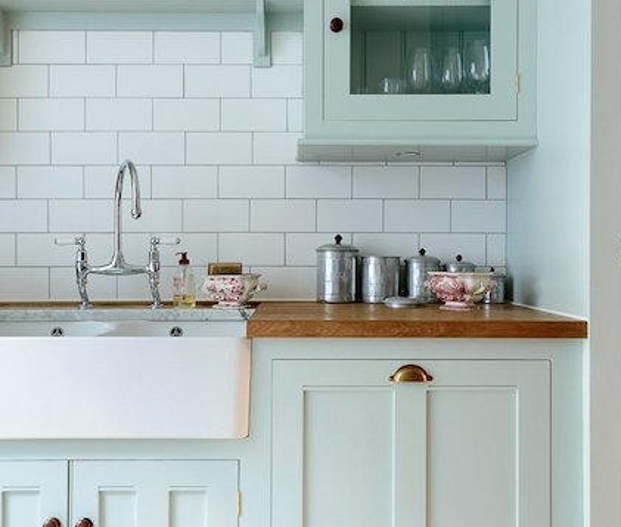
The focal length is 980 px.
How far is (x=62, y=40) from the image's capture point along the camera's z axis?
8.96ft

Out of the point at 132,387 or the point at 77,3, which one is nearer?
the point at 132,387

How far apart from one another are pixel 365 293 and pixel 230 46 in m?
0.80

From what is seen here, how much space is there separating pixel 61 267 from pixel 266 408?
95cm

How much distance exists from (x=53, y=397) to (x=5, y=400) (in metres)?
0.10

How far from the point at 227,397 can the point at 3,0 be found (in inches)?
49.1

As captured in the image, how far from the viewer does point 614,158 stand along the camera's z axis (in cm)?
206

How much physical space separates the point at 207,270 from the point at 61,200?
47 cm

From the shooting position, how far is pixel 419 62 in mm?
2484

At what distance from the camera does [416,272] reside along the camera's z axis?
2.70m

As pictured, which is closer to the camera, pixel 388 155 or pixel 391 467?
pixel 391 467

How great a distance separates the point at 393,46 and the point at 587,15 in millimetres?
560

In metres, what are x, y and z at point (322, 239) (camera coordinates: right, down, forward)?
(0.03, -0.07, 2.83)

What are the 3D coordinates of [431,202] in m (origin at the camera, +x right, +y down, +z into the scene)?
(0.35, -0.18, 2.84)

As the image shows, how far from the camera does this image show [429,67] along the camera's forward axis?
8.16ft

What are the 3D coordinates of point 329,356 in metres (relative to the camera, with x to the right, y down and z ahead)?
(0.04, 0.20, 2.13)

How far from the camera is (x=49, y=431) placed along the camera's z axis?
2042mm

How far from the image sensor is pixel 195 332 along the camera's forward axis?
251 cm

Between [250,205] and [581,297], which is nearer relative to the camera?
[581,297]

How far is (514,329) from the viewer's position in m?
2.10

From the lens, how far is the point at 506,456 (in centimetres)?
216
